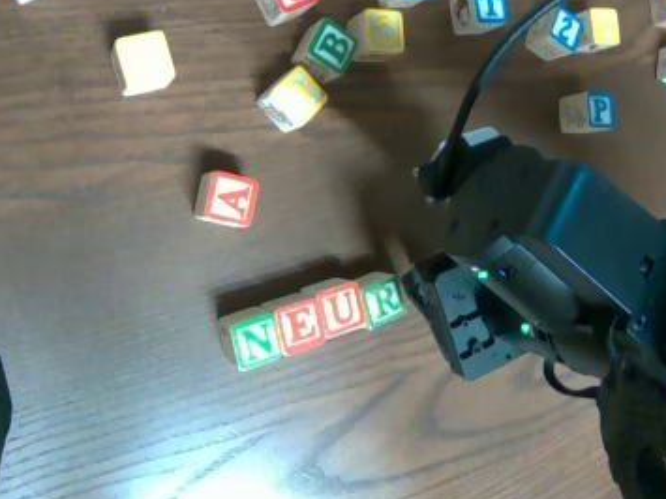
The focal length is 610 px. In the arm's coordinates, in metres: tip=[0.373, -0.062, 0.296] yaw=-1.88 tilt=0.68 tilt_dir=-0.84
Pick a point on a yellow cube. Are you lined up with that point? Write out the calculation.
Yellow cube: pixel (291, 98)
Going straight down, the gripper lands at: (106, 279)
Offset right in the image ≈ 0.106 m
Offset up in the image ≈ 0.117 m
Image right, in the arm's axes = (cos(yaw), sin(yaw)) = (cos(-1.88), sin(-1.88)) = (-0.304, -0.953)
Image up, in the arm's axes = (-sin(yaw), cos(yaw)) = (0.953, -0.304)
Move = offset right · image right + offset up · image up = 0.106 · (-0.304, -0.953) + 0.117 · (0.953, -0.304) = (0.079, -0.137) m
Goal = tip + move = (0.373, -0.062) + (0.079, -0.137) = (0.452, -0.199) m
Distance to move = √(0.079² + (-0.137)²) = 0.158 m
Lined up (within 0.02 m)? 0.158 ≥ 0.02, so no
